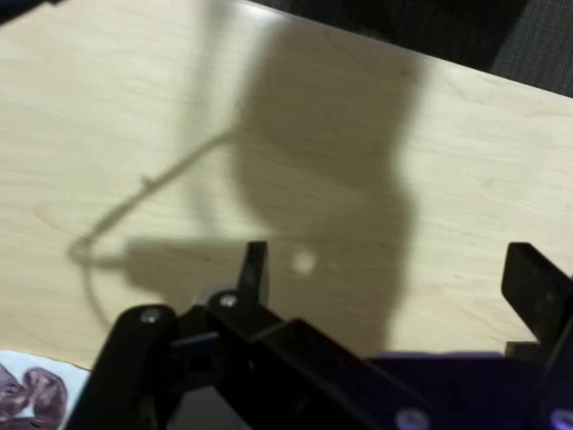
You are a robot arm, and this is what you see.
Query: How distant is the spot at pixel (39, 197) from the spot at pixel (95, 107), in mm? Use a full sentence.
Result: Taking depth into account, the spot at pixel (95, 107) and the spot at pixel (39, 197) are 101 millimeters apart.
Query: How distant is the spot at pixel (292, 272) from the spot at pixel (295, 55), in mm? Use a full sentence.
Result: Taking depth into account, the spot at pixel (295, 55) and the spot at pixel (292, 272) are 208 millimeters apart.
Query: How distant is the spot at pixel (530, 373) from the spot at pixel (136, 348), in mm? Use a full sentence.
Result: Taking depth into account, the spot at pixel (136, 348) and the spot at pixel (530, 373) are 84 millimeters apart.
